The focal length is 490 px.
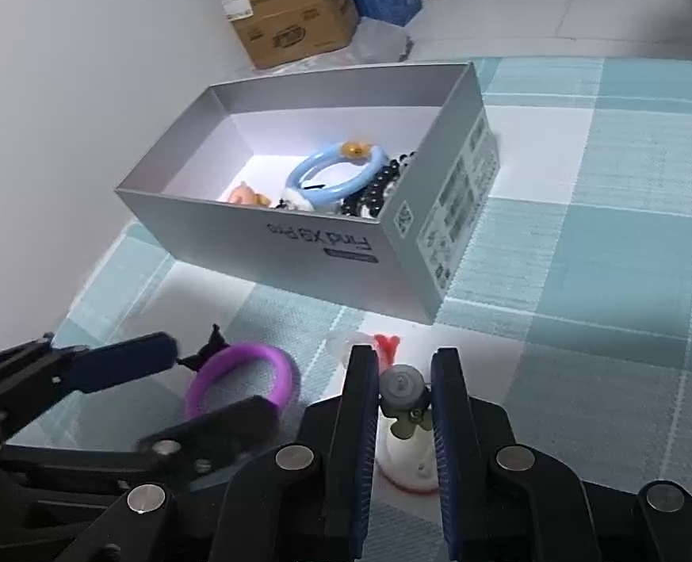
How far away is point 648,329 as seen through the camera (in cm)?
15.1

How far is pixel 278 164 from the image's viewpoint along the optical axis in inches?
12.07

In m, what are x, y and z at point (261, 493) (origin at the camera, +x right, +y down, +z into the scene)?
(-0.014, 0.032, 0.069)

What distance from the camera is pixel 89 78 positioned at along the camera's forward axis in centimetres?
88.0

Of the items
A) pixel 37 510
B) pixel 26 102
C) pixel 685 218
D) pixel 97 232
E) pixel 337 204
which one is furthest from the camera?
pixel 97 232

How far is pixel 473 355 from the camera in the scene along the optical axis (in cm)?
17.8

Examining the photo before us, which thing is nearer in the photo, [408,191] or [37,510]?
[37,510]

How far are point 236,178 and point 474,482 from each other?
11.22 inches

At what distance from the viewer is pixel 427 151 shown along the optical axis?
0.167 meters

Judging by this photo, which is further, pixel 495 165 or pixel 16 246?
pixel 16 246

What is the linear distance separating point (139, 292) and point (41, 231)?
796mm

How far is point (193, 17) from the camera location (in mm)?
1033

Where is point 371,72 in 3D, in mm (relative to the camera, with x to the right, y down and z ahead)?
(11, -100, 221)

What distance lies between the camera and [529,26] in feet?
3.458

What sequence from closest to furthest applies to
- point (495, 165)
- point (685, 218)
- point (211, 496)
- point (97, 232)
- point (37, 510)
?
point (211, 496) < point (37, 510) < point (685, 218) < point (495, 165) < point (97, 232)

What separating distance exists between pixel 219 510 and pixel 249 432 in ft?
0.293

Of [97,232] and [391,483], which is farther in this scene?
[97,232]

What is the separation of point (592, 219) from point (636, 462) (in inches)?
4.17

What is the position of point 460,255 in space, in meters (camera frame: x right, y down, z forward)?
(0.049, -0.011, 0.206)

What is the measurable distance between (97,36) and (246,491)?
1097 millimetres

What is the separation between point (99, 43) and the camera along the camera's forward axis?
34.26 inches

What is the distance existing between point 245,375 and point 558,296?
139 millimetres

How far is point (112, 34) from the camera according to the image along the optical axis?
34.97 inches
